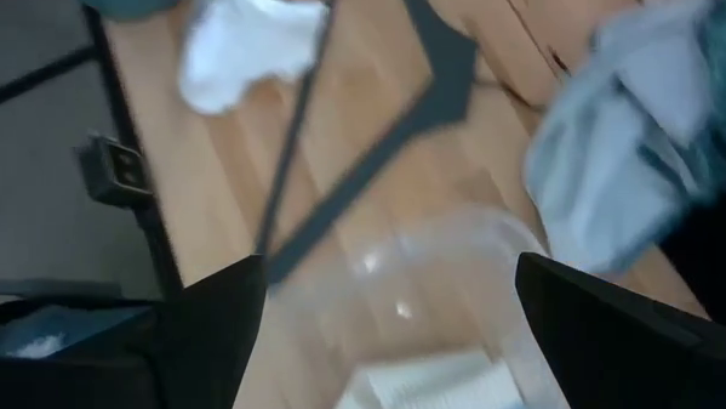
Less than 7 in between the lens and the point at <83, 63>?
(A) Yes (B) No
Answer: B
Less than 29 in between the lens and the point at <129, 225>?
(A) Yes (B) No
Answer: A
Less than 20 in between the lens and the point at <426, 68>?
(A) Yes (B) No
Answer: A
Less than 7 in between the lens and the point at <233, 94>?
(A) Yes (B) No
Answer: B
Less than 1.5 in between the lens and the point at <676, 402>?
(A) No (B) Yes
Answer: A
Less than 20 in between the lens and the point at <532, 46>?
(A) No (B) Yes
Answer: B
